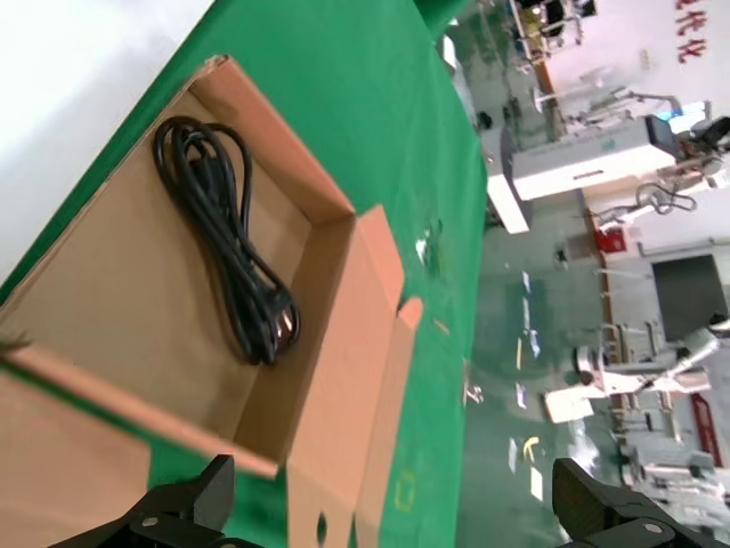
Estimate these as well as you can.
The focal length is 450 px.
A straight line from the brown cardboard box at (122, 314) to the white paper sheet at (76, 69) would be 15.6 cm long.
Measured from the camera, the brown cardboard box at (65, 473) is 23.0 cm away.
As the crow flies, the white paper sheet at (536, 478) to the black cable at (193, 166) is 379.2 cm.
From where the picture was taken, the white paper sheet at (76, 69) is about 27.6 cm away.
